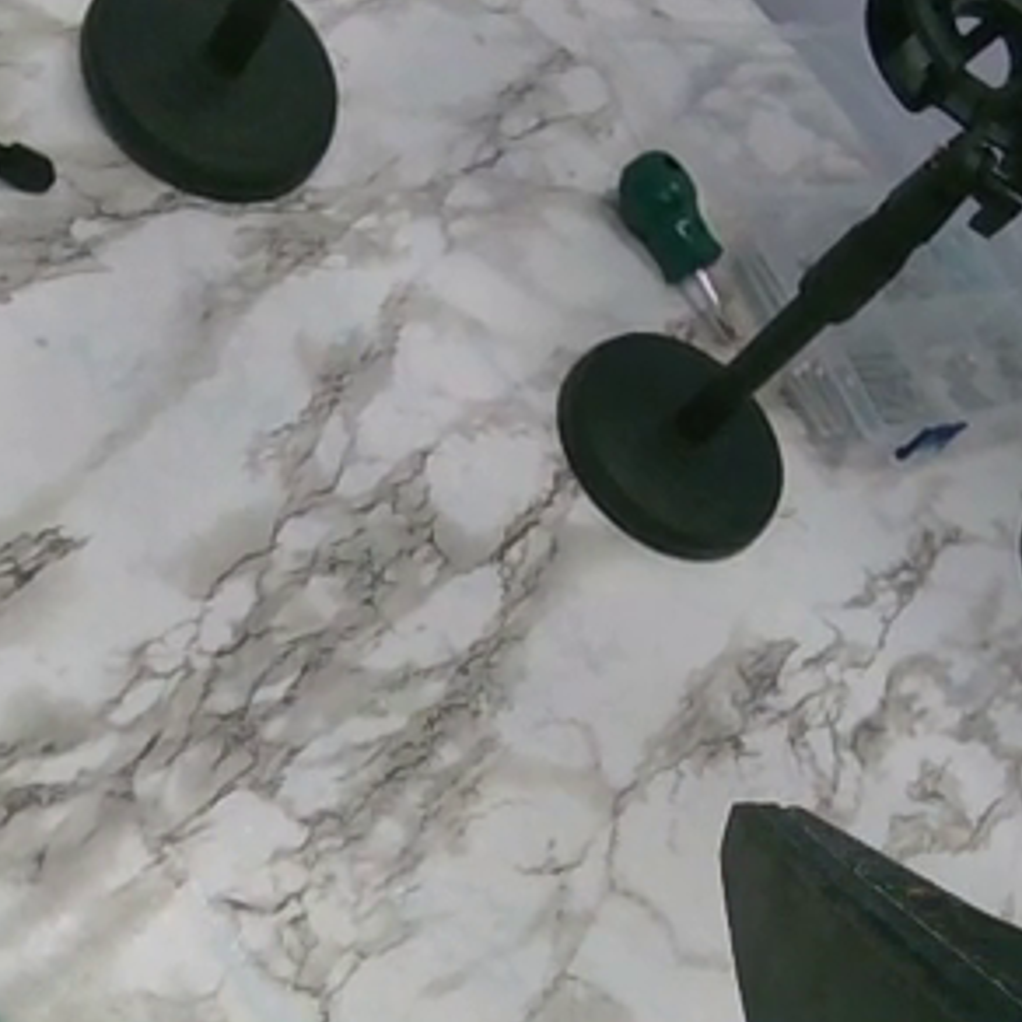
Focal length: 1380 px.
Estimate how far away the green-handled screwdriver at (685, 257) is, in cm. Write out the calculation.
True size ≈ 9.0 cm
Endpoints: (635, 158), (722, 331)
Apparent size = √((722 - 635)² + (331 - 158)²) = 194 px
Distance = focal length × true size / apparent size = 1380 × 9.0 / 194 = 64.0 cm
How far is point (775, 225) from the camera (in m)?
0.711
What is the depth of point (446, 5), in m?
0.674
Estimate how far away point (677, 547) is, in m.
0.580
